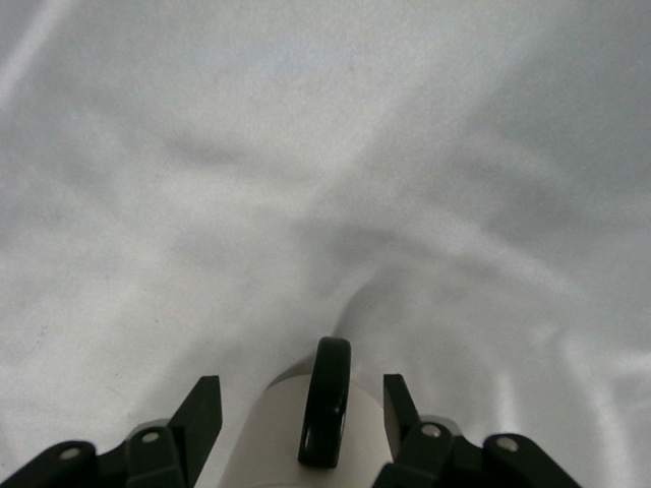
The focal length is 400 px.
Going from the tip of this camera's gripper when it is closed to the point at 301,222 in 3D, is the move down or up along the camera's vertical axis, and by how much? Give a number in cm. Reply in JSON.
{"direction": "up", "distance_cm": 7.2}

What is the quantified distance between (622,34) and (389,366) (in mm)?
187

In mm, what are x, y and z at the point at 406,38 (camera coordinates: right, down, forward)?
(35, -92, 174)

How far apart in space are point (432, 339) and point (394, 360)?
0.94 inches

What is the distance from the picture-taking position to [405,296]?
0.20m

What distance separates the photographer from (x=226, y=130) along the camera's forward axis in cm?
19.1

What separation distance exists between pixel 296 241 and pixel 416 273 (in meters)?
0.06

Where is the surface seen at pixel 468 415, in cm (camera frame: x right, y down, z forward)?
(7.8, 9.5, 21.8)

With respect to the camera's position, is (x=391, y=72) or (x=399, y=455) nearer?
(x=399, y=455)

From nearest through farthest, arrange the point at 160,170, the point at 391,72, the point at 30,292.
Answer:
the point at 391,72
the point at 160,170
the point at 30,292

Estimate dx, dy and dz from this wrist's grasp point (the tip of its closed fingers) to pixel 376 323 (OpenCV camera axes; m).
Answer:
(0.037, -0.018, 0.045)

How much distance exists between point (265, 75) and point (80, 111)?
0.314ft

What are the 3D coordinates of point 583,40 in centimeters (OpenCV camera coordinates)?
(11.0, -8.8, 16.8)

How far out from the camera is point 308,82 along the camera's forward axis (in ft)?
0.60

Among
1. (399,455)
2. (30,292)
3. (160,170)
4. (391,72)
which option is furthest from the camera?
(30,292)

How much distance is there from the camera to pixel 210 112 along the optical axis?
189 millimetres

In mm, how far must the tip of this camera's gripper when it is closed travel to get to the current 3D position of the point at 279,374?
61

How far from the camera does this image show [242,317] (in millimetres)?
214

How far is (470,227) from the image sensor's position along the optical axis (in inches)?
7.57

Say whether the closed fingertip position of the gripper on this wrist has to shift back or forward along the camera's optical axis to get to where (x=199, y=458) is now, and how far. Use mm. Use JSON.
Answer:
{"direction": "back", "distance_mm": 34}

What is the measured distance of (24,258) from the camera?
214 millimetres

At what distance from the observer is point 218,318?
21.6 cm

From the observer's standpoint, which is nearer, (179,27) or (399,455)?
(399,455)

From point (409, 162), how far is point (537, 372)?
132 millimetres

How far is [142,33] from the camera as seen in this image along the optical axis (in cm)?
18.3

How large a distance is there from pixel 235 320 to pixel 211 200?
0.07m
